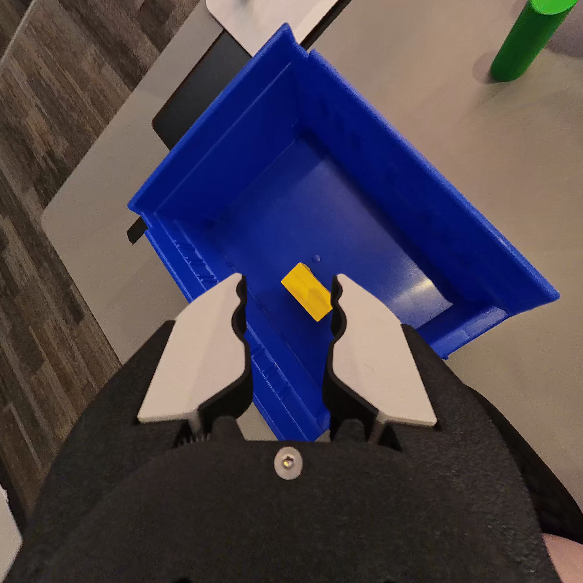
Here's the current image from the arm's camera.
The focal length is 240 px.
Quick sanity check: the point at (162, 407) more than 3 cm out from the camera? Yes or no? yes
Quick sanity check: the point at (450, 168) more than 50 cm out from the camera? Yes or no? no
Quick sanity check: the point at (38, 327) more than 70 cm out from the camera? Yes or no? yes
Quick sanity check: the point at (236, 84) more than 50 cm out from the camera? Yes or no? no
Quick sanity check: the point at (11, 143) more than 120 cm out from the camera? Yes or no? yes
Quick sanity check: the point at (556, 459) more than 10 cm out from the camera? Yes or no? yes
